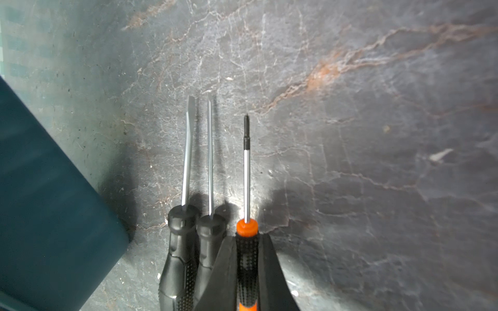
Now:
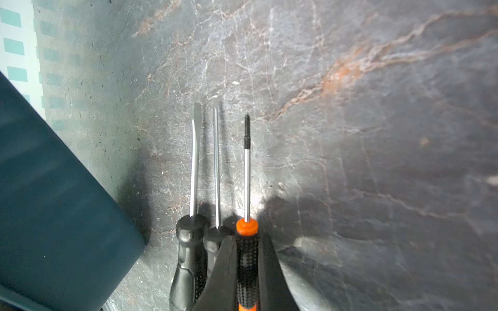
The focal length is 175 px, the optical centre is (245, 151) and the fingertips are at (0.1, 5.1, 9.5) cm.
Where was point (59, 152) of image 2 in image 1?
[43, 141]
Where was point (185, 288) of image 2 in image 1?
[176, 276]
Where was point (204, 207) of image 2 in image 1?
[195, 198]
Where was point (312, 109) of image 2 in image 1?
[299, 103]
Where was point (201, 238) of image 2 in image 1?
[193, 226]
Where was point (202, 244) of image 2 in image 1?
[195, 231]
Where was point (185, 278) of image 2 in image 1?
[176, 267]
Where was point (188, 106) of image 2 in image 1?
[181, 99]
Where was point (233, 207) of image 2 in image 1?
[225, 195]
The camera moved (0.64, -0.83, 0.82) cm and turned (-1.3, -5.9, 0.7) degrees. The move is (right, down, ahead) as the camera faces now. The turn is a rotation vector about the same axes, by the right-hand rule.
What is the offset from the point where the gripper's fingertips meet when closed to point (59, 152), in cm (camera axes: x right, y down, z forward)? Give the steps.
In image 1: (43, 141)
Lens distortion: small
Corrected for the turn = (43, 141) rotated by (1.3, 5.9, -0.7) degrees = (80, 140)
Shift in x = 80 - 59 = 21 px
Pixels from centre = 80 - 245 = -165 px
Depth = (focal length * move right - pixels from centre * move ahead) / shift = (175 * 0.64 - (-165) * 0.82) / 21 = (112 - (-135.3)) / 21 = 247.3 / 21 = 11.8 cm
Right of the camera: about -12.7 cm
Down from the camera: about 0.1 cm
From the fingertips = (right, down, depth) - fingertips = (-12.7, 0.1, 11.8) - (0.1, 5.1, 9.5) = (-12.8, -5.0, 2.3) cm
Between the fingers? no
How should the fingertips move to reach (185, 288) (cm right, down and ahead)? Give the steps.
In image 1: (176, 276)
Lens distortion: small
Corrected for the turn = (176, 276) rotated by (1.3, 5.9, -0.7) degrees = (198, 267)
Shift in y = 267 - 288 = -21 px
Pixels from centre = 267 - 151 = 116 px
Depth = (focal length * move down - pixels from centre * move ahead) / shift = (175 * (-0.83) - 116 * 0.82) / (-21) = (-145.25 - 95.12) / (-21) = -240.37 / (-21) = 11.4 cm
Right of the camera: about -3.9 cm
Down from the camera: about 8.4 cm
From the fingertips = (right, down, depth) - fingertips = (-3.9, 8.4, 11.4) - (0.1, 5.1, 9.5) = (-4.0, 3.3, 1.9) cm
Between the fingers? no
